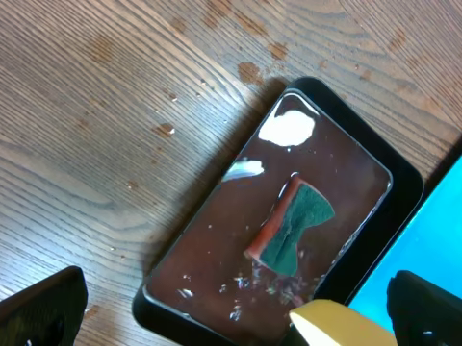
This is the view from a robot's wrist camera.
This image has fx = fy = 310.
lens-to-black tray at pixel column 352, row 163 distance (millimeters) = 336
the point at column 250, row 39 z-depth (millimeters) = 295
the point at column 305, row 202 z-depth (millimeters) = 306
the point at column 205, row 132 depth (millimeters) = 301
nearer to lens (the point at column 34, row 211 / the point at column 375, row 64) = point at column 34, row 211
